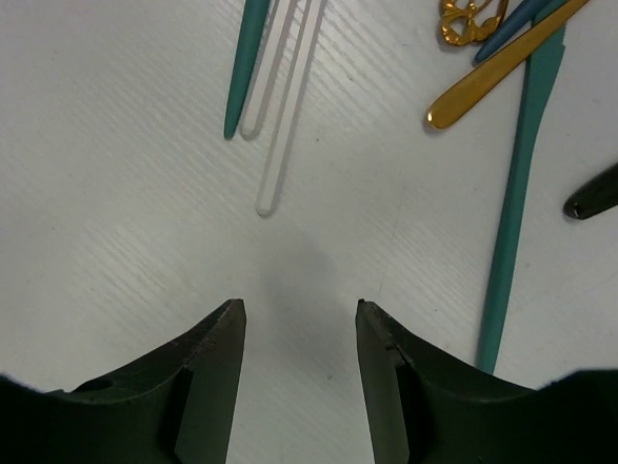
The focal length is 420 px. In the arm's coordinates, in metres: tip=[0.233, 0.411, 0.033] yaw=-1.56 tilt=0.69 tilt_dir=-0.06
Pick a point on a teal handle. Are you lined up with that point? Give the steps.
Teal handle: at (254, 18)
Going straight down, the gripper lands at: (295, 290)
Gap right in the image ≈ -0.015 m
Gap up in the image ≈ 0.105 m
Image right, in the arm's axes = (cos(yaw), sin(yaw)) = (cos(-1.56), sin(-1.56)) = (0.011, -1.000)
Image up, in the arm's axes = (-sin(yaw), cos(yaw)) = (1.000, 0.011)
Move = gap right × image right + gap up × image up = -0.015 × (0.011, -1.000) + 0.105 × (1.000, 0.011) = (0.105, 0.016) m
Target = tip + move = (0.233, 0.411) + (0.105, 0.016) = (0.338, 0.427) m
Length of the move = √(0.105² + 0.016²) = 0.106 m
Lined up (within 0.02 m)? 0.106 ≥ 0.02, so no
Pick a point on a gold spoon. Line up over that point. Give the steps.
Gold spoon: at (457, 100)
Going straight down, the gripper lands at: (295, 290)
Gap right in the image ≈ 0.064 m
Gap up in the image ≈ 0.076 m
Image right, in the arm's axes = (cos(yaw), sin(yaw)) = (cos(-1.56), sin(-1.56)) = (0.011, -1.000)
Image up, in the arm's axes = (-sin(yaw), cos(yaw)) = (1.000, 0.011)
Move = gap right × image right + gap up × image up = 0.064 × (0.011, -1.000) + 0.076 × (1.000, 0.011) = (0.077, -0.063) m
Target = tip + move = (0.233, 0.411) + (0.077, -0.063) = (0.310, 0.348) m
Length of the move = √(0.077² + (-0.063)²) = 0.099 m
Lined up before moving (within 0.02 m)? 0.099 ≥ 0.02, so no
